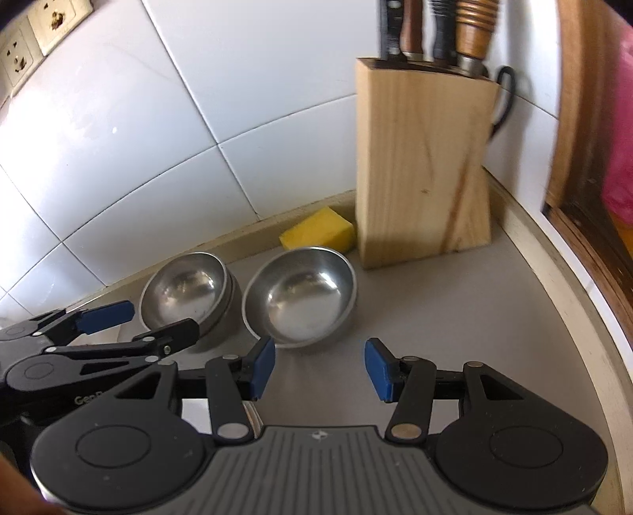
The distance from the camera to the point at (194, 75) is 233 mm.
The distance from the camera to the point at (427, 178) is 243 mm.
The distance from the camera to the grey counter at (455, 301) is 279 mm.
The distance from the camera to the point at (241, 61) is 234 mm.
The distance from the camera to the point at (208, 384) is 77 mm.
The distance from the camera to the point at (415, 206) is 267 mm.
